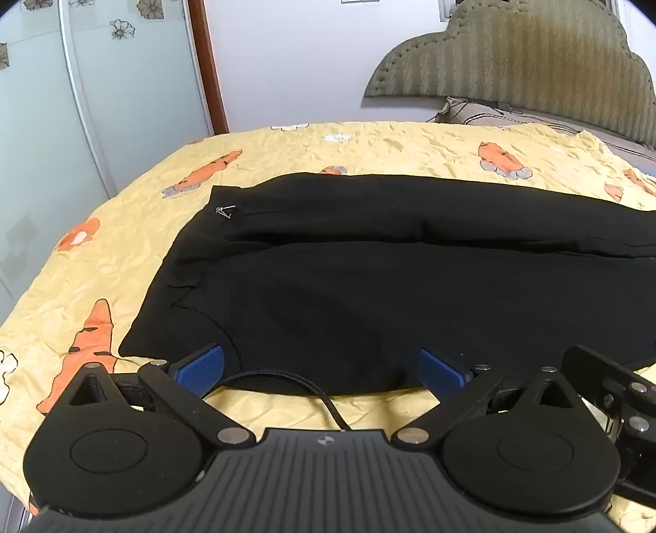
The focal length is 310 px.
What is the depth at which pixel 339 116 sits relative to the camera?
1.336 m

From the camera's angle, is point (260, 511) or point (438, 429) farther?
point (438, 429)

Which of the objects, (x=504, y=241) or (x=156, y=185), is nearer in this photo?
(x=504, y=241)

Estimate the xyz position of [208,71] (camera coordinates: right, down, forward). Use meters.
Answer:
(-0.580, -1.018, 1.196)

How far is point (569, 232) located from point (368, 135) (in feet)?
1.566

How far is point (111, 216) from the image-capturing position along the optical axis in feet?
1.478

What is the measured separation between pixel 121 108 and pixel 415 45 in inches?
47.39

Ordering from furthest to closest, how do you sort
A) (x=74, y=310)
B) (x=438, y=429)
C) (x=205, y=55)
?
(x=205, y=55), (x=74, y=310), (x=438, y=429)

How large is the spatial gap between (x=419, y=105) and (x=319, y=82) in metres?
0.481

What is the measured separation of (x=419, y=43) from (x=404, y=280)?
1.302 m

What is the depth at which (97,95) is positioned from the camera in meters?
0.634

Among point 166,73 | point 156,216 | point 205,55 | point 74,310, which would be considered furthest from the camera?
point 205,55

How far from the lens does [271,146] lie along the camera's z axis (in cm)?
63.1

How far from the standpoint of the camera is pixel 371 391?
0.627 feet

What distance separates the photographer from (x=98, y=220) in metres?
0.439

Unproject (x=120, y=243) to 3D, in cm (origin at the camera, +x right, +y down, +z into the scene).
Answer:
(-30.2, -4.7, 37.9)

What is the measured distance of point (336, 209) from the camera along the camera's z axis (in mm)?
348

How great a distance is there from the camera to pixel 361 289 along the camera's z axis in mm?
262

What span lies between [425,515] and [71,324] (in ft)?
1.242

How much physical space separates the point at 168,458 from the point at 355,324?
0.622 feet

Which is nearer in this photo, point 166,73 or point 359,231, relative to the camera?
point 359,231

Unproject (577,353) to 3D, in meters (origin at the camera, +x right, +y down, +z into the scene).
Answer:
(0.107, 0.033, 0.093)

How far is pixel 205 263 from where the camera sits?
0.311 m
